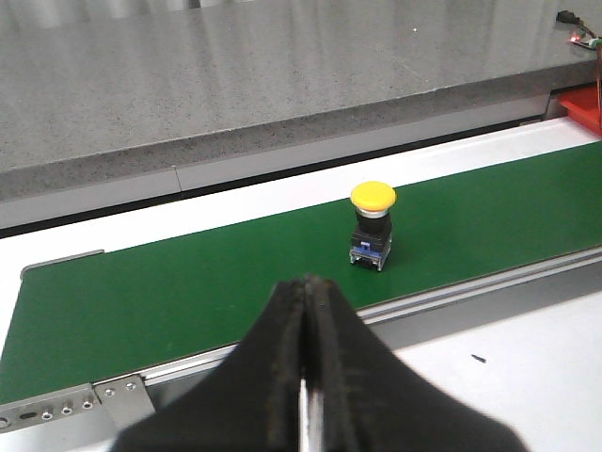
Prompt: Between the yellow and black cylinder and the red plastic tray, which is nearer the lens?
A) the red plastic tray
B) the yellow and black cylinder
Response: B

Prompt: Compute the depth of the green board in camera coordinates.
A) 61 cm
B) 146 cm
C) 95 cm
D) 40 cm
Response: D

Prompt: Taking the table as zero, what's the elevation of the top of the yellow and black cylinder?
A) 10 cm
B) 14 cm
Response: B

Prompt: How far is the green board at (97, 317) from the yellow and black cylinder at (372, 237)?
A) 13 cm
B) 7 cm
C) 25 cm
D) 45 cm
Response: C

